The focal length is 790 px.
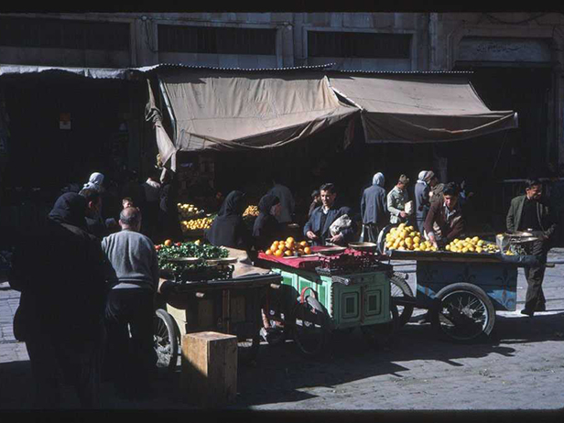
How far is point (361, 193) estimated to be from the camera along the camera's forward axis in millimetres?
17837

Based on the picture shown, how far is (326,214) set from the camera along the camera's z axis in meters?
10.9

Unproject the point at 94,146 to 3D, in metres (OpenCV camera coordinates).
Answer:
(-3.95, -1.36, 16.69)

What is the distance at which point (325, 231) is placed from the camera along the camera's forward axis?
1069cm

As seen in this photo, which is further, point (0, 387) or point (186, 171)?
point (186, 171)

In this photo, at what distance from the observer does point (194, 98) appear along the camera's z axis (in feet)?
51.7

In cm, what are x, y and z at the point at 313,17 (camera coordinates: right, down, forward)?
(74, -455, 1861)

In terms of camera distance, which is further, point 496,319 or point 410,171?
point 410,171

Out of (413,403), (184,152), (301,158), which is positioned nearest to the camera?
(413,403)

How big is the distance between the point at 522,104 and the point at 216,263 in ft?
48.8

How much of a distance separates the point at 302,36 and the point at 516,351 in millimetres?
11201

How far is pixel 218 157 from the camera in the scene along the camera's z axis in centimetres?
1712

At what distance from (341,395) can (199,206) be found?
354 inches

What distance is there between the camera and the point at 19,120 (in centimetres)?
1612

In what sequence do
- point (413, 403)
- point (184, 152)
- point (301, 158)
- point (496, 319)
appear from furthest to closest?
point (301, 158) → point (184, 152) → point (496, 319) → point (413, 403)

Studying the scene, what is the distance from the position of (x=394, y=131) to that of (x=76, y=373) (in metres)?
10.9

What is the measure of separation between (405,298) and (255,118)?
6987 mm

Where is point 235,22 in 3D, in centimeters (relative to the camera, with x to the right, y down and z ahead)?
(-106, -432, 1812)

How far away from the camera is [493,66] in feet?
66.3

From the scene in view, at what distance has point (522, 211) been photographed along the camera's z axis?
10781 millimetres

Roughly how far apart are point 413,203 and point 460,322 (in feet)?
24.8

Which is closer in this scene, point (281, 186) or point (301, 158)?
point (281, 186)

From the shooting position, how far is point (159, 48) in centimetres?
1744
